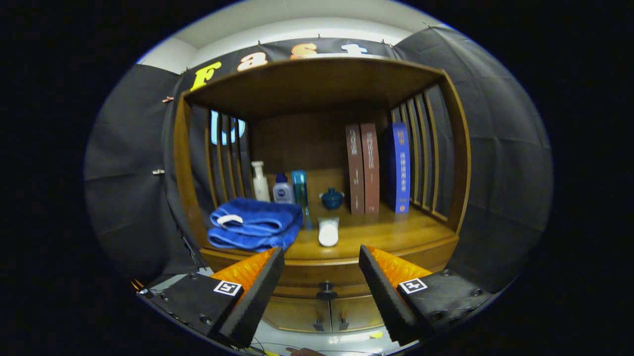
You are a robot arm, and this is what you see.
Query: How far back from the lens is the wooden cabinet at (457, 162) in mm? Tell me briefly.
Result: I'd say 223 mm.
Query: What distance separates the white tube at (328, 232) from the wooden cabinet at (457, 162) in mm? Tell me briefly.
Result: Approximately 296 mm.
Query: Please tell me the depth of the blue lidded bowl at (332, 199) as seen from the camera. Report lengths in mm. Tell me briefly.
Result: Close to 455 mm.
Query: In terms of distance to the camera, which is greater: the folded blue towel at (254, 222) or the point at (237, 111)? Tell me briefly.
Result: The point at (237, 111) lies farther out.
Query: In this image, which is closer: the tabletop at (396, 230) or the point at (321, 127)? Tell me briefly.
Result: The nearer one is the tabletop at (396, 230).
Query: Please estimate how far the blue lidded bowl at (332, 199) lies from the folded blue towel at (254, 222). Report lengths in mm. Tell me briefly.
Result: Close to 234 mm.
